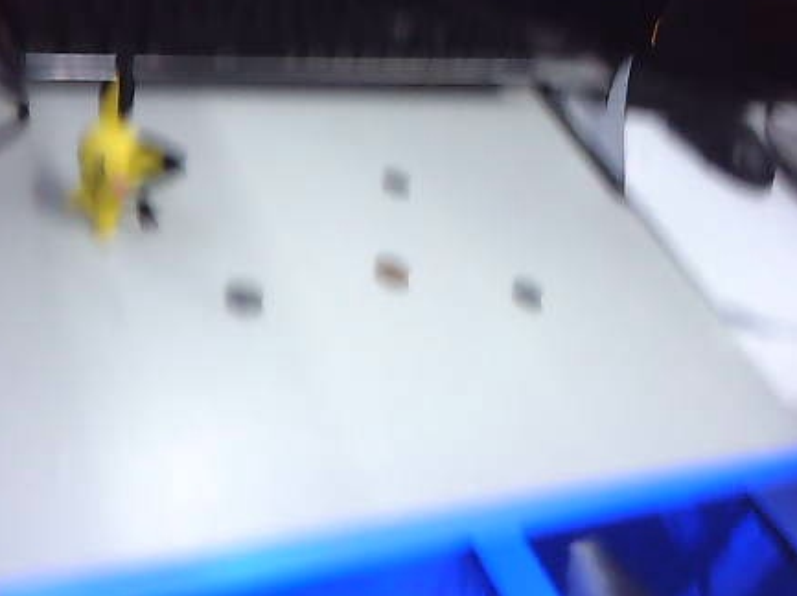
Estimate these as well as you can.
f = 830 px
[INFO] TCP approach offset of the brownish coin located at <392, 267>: 12.8 inches
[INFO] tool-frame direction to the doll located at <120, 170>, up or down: down
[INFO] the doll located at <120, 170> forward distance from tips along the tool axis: 10.9 inches
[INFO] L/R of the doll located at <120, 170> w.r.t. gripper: left
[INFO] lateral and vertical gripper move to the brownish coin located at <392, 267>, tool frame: right by 1.2 inches, then down by 6.5 inches
